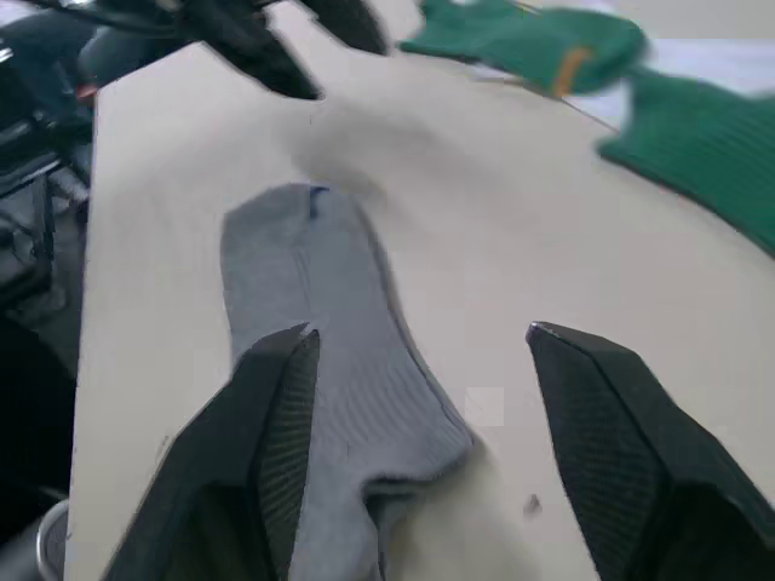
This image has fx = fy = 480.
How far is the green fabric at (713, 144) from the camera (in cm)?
21.0
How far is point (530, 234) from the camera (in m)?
0.214
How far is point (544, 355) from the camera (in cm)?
9.7
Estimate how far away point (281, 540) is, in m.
0.068
